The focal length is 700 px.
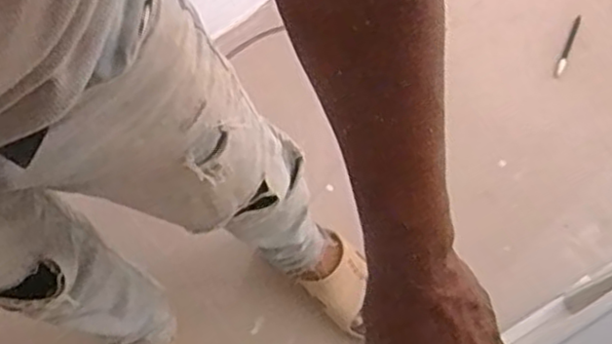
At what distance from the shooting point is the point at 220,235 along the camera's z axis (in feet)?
3.840

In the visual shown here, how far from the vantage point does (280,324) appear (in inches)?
43.77

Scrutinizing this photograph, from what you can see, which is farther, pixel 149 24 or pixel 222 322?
pixel 222 322

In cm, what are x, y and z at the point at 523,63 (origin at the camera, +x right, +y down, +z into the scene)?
(42.7, -21.1, 139.9)

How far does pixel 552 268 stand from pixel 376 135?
3.235ft

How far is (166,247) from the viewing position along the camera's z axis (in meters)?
1.163

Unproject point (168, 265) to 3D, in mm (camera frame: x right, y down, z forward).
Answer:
(-230, 156, 1154)

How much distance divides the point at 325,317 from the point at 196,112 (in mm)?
605

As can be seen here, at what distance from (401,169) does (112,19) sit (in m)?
0.202

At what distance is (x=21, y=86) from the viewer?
401 mm

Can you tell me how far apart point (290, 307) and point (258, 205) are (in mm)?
449

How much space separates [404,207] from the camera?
0.397 metres

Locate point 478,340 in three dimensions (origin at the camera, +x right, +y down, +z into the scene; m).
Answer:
(0.107, 0.105, 0.432)

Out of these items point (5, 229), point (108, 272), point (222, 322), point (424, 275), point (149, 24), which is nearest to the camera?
point (424, 275)

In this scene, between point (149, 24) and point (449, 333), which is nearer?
point (449, 333)

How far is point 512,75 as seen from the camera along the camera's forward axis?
4.597ft

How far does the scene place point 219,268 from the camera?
3.801ft

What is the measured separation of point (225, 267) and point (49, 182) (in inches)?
26.33

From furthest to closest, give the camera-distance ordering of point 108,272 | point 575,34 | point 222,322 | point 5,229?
point 575,34, point 222,322, point 108,272, point 5,229

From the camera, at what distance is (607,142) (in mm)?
1294

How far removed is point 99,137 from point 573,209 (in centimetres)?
98.7

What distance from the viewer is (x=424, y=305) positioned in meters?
0.414

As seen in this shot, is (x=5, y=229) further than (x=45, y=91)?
Yes
